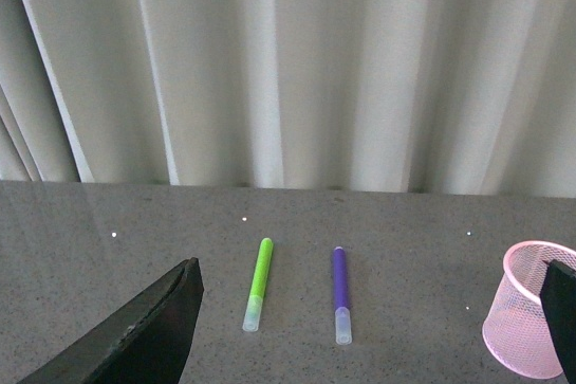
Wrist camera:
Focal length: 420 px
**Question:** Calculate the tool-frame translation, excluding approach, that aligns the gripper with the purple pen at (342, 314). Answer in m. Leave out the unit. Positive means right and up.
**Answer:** 0.005, -0.258

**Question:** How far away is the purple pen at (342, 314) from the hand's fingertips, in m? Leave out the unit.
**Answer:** 0.346

